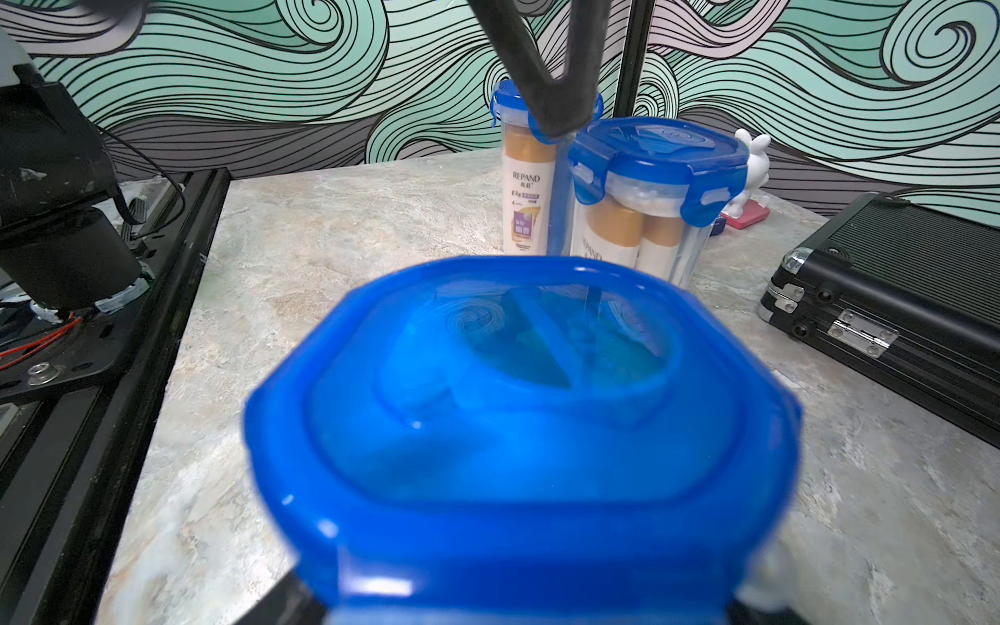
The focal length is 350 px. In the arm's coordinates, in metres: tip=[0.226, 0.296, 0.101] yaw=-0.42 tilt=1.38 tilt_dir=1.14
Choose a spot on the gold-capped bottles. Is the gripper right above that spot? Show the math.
Gold-capped bottles: pixel (612, 221)
Going straight down, the gripper lands at: (498, 621)
Offset right in the picture ≈ 0.054 m
Offset up in the picture ≈ 0.136 m
Picture right, in the arm's axes = (cos(yaw), sin(yaw)) = (cos(-0.42), sin(-0.42)) = (0.913, -0.408)
Picture up, in the arm's axes = (-sin(yaw), cos(yaw)) = (0.408, 0.913)
Move = offset right × picture right + offset up × picture up = 0.054 × (0.913, -0.408) + 0.136 × (0.408, 0.913) = (0.105, 0.102) m
New position = tip + move = (0.226, 0.296) + (0.105, 0.102) = (0.331, 0.398) m
Distance to move = √(0.105² + 0.102²) = 0.146 m
Lined up (within 0.02 m)? 0.146 ≥ 0.02, so no
